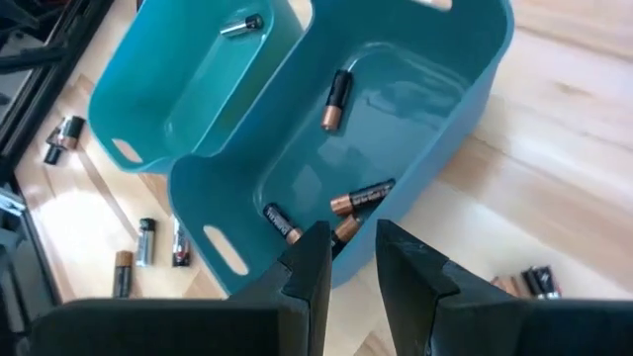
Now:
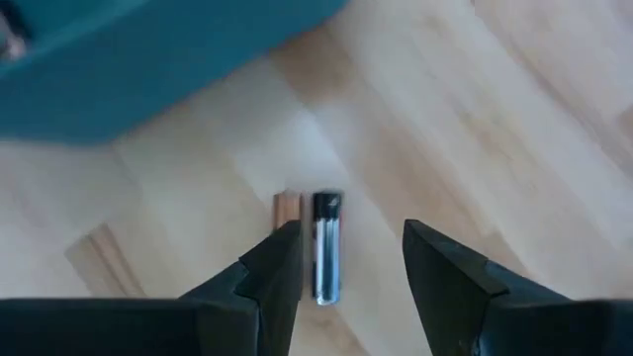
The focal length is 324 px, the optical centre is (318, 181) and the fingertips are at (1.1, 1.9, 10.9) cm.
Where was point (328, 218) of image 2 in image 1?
[546, 291]
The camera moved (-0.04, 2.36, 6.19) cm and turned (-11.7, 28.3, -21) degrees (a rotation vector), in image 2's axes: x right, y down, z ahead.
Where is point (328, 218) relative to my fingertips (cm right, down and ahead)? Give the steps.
Same point in image 1: (546, 291)
Lens distortion: small, but there's too little parallax to triangulate reliably
Estimated depth ≈ 14.8 cm
Right of the camera = (x - centre x) * depth / focal length = (328 - 318) * 14.8 / 324 = 0.5 cm
Down from the camera = (y - centre y) * depth / focal length = (218 - 181) * 14.8 / 324 = 1.7 cm
From the fingertips = (right, down, depth) - fingertips = (0.5, 1.7, 14.8) - (1.1, 1.9, 10.9) = (-0.6, -0.2, 3.9) cm
Is that point where the fingertips would close? no
